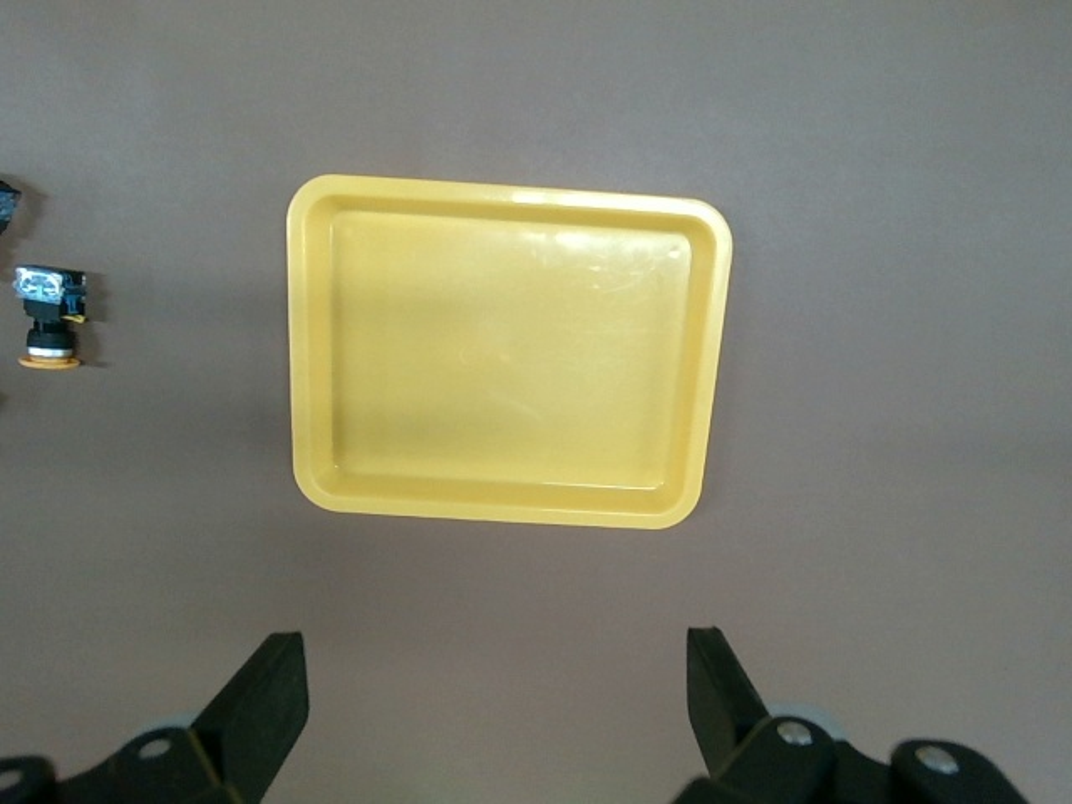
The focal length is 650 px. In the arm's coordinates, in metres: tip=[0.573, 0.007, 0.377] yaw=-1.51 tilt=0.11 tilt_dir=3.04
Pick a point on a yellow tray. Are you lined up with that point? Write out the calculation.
Yellow tray: pixel (505, 347)
Going straight down, the gripper lands at: (530, 372)
Gap right in the picture ≈ -0.020 m
Gap up in the picture ≈ 0.020 m
Picture right, in the arm's axes = (cos(yaw), sin(yaw)) = (cos(-1.51), sin(-1.51)) = (0.061, -0.998)
Picture up, in the arm's axes = (-sin(yaw), cos(yaw)) = (0.998, 0.061)
Move = gap right × picture right + gap up × picture up = -0.020 × (0.061, -0.998) + 0.020 × (0.998, 0.061) = (0.019, 0.021) m
Target = tip + move = (0.573, 0.007) + (0.019, 0.021) = (0.592, 0.028) m
Distance to move = √(0.019² + 0.021²) = 0.028 m
Lined up (within 0.02 m)? 0.028 ≥ 0.02, so no
